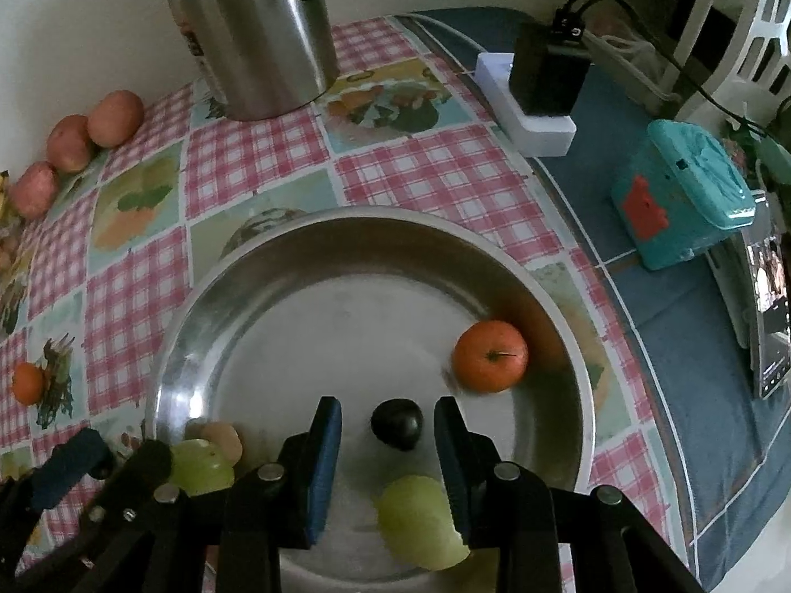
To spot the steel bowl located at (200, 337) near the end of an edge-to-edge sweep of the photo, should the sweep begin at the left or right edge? Right.
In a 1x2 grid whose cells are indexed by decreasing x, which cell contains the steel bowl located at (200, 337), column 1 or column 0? Column 1.
